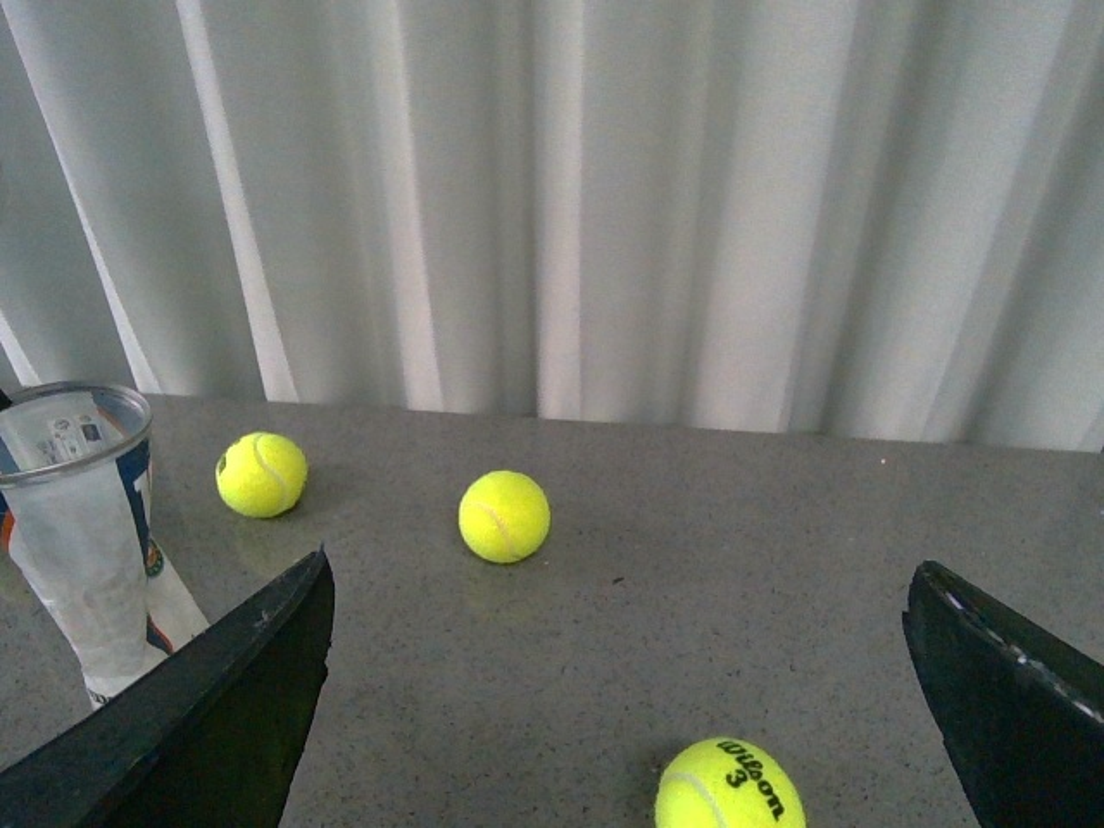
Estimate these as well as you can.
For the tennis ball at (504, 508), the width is 6.7 centimetres.
